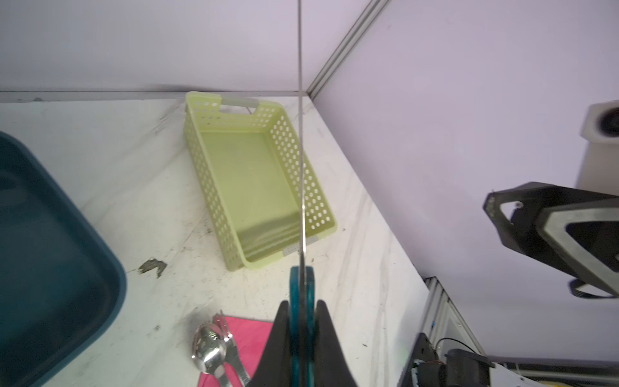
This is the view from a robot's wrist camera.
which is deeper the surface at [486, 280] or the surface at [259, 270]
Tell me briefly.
The surface at [486, 280], I'd say.
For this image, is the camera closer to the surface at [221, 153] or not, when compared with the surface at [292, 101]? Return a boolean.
True
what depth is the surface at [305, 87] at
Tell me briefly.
The surface at [305, 87] sits about 30.2 in away.
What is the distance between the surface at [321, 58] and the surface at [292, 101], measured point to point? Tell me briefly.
About 6.1 in.
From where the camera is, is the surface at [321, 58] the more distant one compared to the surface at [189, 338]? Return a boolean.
True
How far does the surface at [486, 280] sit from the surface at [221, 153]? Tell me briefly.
About 30.6 in apart.
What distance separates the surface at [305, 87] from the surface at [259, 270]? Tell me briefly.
It comes to 24.1 in.
